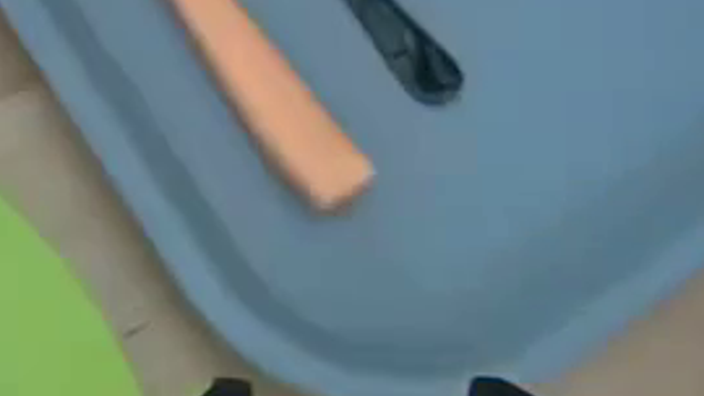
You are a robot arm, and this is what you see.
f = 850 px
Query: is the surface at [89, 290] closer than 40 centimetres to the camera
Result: Yes.
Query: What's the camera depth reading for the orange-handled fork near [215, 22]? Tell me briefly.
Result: Depth: 24.4 centimetres.
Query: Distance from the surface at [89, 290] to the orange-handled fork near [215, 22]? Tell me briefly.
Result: roughly 8.4 centimetres
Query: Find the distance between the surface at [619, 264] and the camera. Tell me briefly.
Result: Close to 23.8 centimetres.
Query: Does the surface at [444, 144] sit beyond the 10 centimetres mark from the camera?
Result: Yes.
